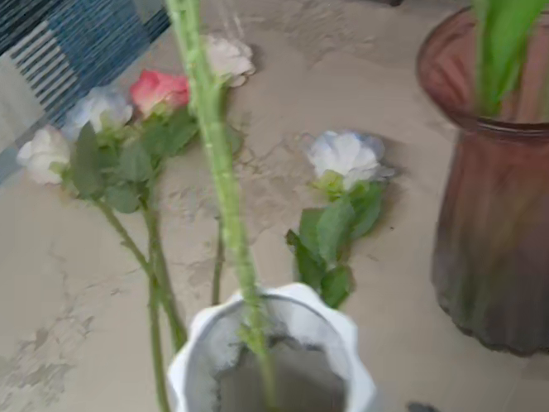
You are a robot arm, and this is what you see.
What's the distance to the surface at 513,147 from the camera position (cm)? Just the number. 30.8
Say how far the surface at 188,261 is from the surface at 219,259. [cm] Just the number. 3.1
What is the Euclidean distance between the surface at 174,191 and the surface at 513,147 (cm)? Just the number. 36.7
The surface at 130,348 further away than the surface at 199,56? yes
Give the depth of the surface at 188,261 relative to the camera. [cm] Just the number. 53.8
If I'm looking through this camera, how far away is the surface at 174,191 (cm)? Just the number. 59.7
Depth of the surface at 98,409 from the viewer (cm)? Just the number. 46.9
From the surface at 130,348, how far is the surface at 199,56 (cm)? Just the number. 37.5
